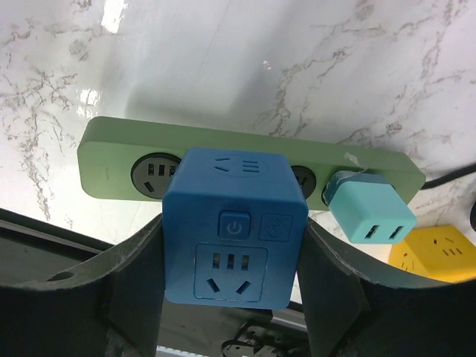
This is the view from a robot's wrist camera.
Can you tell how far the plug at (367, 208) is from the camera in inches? It's 7.0 in away.
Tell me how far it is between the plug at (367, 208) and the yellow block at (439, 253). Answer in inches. Around 5.9 in, point to point.
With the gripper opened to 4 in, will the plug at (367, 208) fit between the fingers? yes
